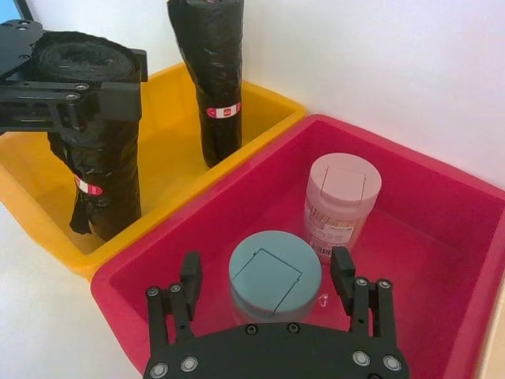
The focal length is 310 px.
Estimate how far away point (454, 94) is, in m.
0.209
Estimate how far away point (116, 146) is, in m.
0.191
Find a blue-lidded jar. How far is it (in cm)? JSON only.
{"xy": [272, 288], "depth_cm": 14.9}
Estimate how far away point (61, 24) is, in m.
0.569
